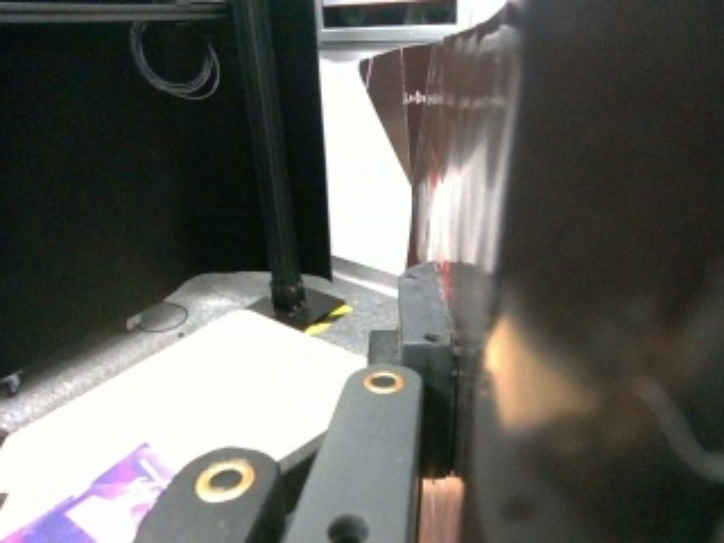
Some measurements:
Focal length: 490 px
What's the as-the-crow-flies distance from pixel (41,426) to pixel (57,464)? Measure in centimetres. ~7.6 centimetres
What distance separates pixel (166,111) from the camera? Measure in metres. I'd say 1.586 metres.
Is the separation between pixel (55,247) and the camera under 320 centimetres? yes
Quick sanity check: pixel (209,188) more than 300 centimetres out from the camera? no
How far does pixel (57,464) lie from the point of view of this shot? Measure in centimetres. It's roughly 53.4 centimetres from the lens.
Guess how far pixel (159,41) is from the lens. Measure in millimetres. Its depth is about 1494 millimetres.
